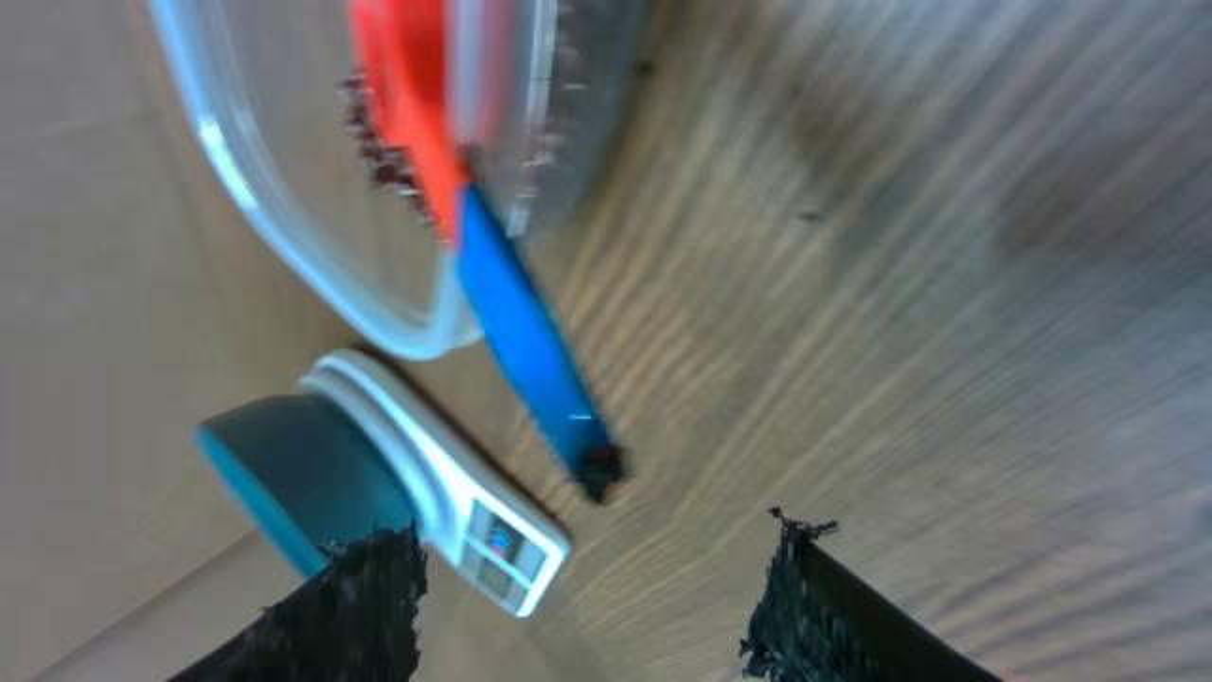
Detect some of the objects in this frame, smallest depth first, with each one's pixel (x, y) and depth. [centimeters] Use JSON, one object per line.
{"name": "clear plastic container", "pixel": [534, 88], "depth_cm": 10.2}
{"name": "teal bowl", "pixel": [309, 478], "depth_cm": 33.4}
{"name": "white kitchen scale", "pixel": [355, 451], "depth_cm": 35.7}

